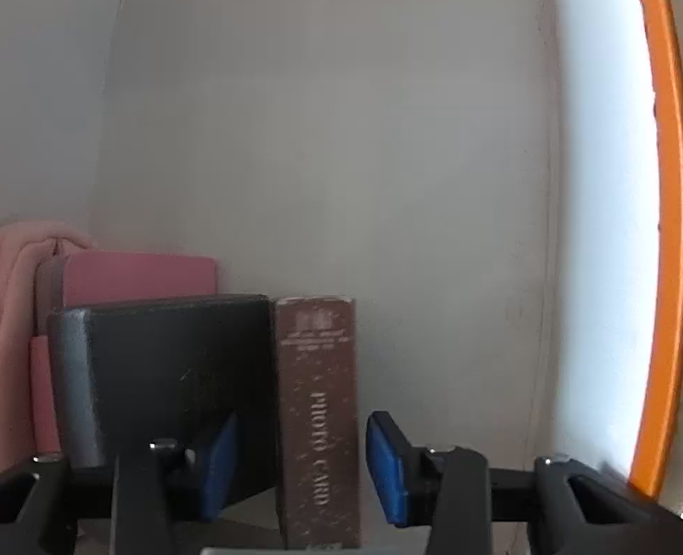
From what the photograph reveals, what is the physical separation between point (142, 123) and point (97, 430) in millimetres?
163

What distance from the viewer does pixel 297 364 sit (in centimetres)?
14.8

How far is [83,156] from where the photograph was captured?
0.224 meters

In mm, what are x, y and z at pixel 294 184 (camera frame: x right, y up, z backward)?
(-19, 39, -217)

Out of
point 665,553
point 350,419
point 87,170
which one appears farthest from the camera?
point 87,170

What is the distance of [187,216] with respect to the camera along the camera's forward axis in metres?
0.226

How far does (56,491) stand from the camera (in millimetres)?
70

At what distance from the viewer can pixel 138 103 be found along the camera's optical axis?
0.232 meters

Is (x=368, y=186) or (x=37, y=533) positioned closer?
(x=37, y=533)

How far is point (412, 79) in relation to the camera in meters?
0.209

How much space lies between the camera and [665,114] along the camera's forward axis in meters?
0.090

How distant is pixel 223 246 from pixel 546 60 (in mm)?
160

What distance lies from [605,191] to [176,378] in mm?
130

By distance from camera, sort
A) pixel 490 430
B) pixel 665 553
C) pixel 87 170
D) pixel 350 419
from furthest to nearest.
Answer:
pixel 87 170 → pixel 490 430 → pixel 350 419 → pixel 665 553

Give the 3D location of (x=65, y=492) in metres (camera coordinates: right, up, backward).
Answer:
(-0.045, -0.035, -0.074)

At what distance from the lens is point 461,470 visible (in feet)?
0.291

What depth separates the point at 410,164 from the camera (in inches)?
8.22

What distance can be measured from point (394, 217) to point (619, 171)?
0.331 ft

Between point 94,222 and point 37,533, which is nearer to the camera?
point 37,533

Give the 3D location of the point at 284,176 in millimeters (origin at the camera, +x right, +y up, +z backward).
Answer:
(-24, 42, -218)

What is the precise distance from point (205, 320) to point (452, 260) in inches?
4.09

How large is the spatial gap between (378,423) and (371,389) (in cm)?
8.0

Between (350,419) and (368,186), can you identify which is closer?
(350,419)
